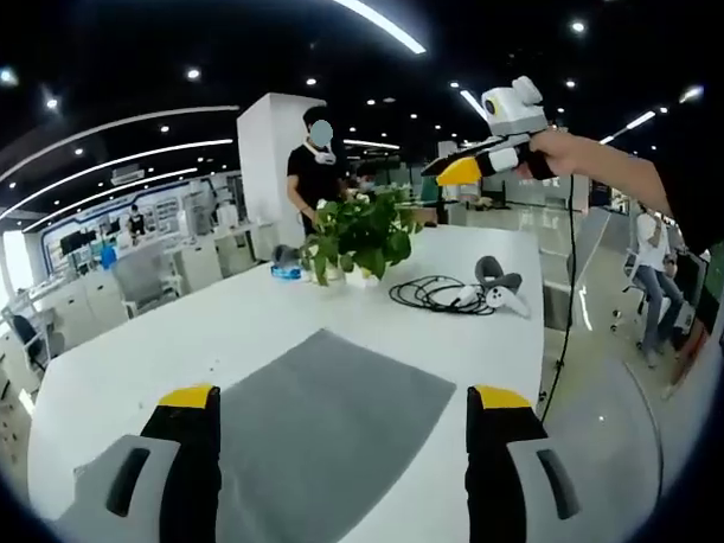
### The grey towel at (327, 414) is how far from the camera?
0.35 m.

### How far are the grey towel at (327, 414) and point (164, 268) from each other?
2.41 m.

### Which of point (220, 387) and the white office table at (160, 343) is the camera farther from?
The white office table at (160, 343).

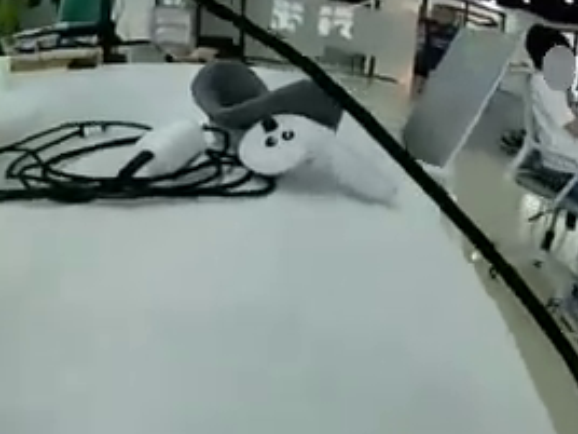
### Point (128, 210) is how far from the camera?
0.31 m.

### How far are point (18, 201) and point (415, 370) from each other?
0.30 m.

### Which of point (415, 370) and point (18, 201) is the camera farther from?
Point (18, 201).

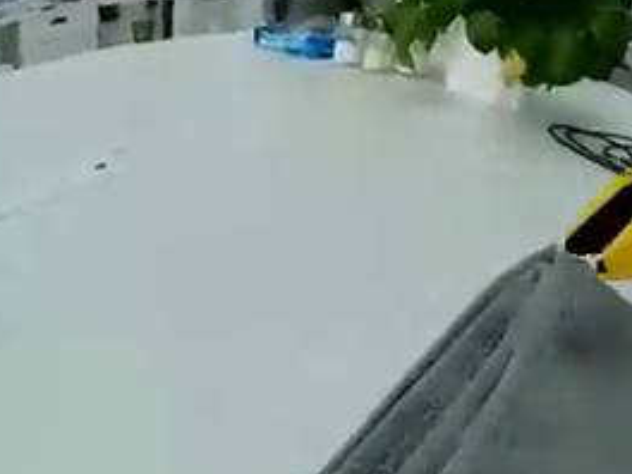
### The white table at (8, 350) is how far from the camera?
0.20 m.

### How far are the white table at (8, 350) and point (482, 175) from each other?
0.38 m.

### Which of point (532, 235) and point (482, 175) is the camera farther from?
Point (482, 175).

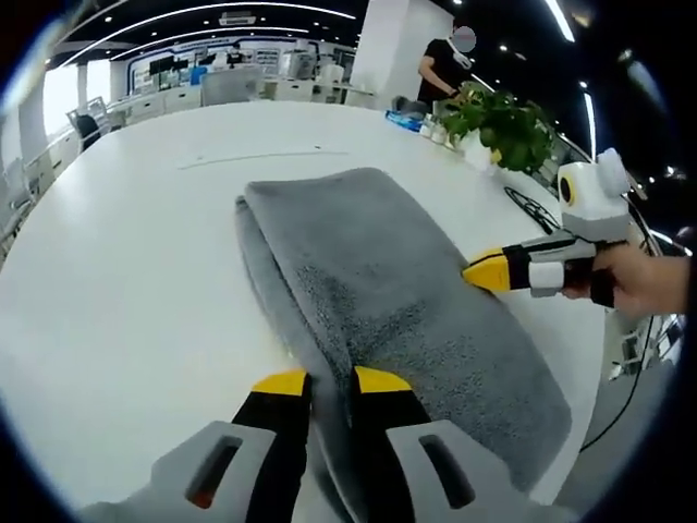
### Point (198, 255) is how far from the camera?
0.16 m.

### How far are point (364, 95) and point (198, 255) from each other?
3.37 m.

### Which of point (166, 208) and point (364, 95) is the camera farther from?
Point (364, 95).

